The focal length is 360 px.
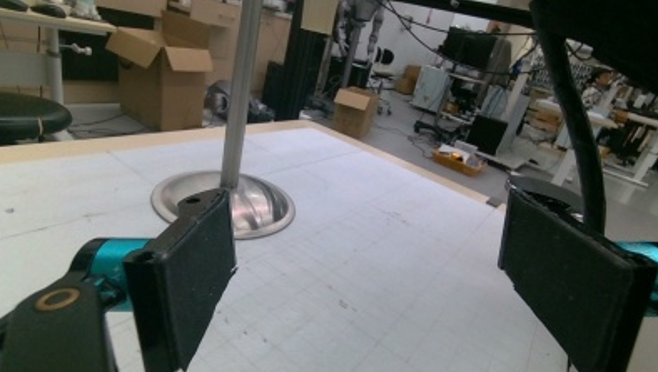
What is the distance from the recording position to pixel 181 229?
75 mm

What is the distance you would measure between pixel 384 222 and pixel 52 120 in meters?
1.035

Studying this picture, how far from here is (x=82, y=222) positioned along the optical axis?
1.010ft

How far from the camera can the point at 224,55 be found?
9.688ft

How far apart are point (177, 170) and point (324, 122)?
2981 mm

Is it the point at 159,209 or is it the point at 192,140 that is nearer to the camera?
the point at 159,209

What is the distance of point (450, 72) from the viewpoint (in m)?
3.833

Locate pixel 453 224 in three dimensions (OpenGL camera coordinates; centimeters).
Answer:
(16.6, -5.1, -48.0)

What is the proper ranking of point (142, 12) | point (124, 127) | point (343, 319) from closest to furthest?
point (343, 319), point (124, 127), point (142, 12)

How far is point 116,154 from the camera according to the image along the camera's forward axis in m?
0.436

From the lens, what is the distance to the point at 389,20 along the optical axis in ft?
13.358

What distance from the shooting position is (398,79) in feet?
14.642

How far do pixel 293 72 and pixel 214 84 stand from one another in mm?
1336

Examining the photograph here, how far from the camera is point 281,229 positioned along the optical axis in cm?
36.6

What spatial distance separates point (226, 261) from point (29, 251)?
0.259 metres

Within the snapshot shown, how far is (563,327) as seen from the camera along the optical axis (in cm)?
7.6

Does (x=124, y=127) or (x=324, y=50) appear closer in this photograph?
(x=124, y=127)

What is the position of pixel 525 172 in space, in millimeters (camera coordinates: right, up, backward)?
(1799, 122, -3295)

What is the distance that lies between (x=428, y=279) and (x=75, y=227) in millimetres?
315

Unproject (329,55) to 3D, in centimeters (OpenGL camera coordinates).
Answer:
(0.8, 131.8, -368.6)

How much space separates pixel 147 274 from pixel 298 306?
0.741 ft

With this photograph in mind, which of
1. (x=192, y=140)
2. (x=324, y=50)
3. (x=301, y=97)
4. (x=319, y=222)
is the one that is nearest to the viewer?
(x=319, y=222)

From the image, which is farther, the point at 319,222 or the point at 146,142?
the point at 146,142
